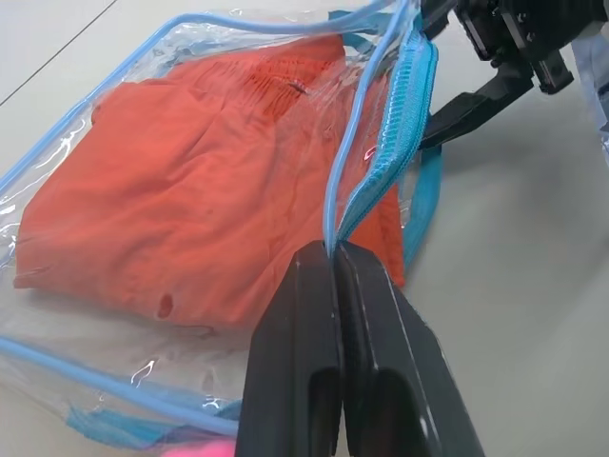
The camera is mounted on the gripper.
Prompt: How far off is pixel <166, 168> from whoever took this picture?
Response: 0.170 m

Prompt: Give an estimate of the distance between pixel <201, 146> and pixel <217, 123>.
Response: 0.015 m

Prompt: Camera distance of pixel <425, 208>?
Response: 0.182 m

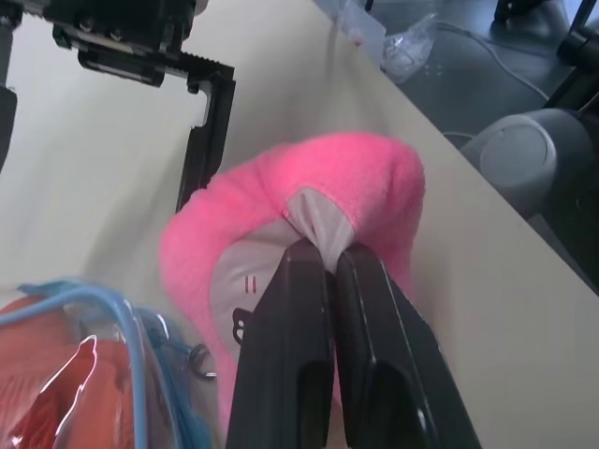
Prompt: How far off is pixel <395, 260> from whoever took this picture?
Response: 0.109 m

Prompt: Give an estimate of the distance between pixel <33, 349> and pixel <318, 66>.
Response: 0.240 m

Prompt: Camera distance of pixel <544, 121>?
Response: 0.365 m

